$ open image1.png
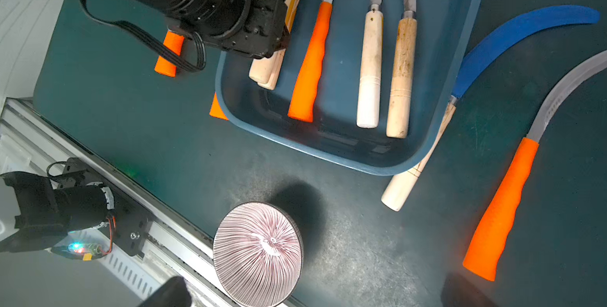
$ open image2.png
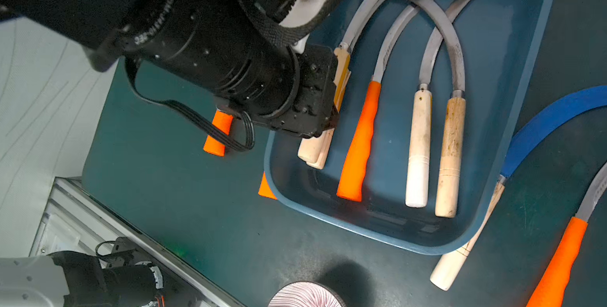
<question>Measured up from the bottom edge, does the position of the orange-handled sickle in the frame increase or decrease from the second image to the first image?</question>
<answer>Increase.</answer>
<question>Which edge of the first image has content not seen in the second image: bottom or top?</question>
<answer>Bottom.</answer>
